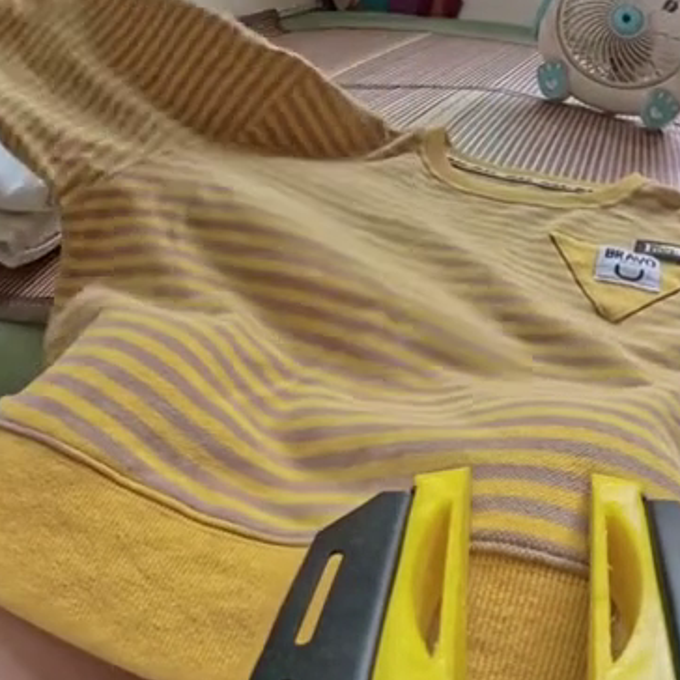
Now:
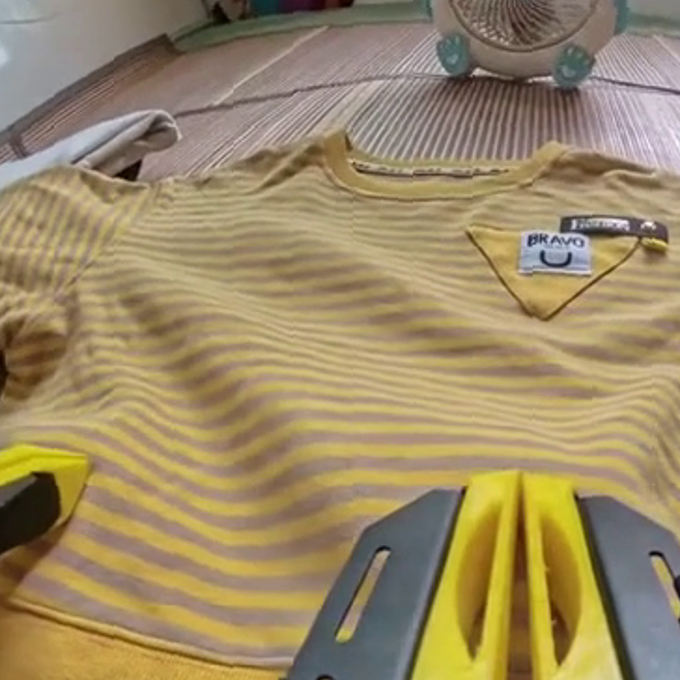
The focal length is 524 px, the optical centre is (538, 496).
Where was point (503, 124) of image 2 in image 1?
[591, 150]
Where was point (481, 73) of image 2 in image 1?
[574, 102]
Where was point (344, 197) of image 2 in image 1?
[439, 186]
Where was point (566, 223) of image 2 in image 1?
[641, 245]
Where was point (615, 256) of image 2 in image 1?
out of view
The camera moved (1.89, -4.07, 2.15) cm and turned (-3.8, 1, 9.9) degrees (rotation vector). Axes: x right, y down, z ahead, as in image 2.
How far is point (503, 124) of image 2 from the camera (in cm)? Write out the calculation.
In image 1: (591, 150)
Lens distortion: too large to triangulate
Depth ~ 52.7 cm
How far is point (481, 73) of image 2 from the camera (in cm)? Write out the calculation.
In image 1: (574, 102)
Lens distortion: too large to triangulate
Depth ~ 64.5 cm
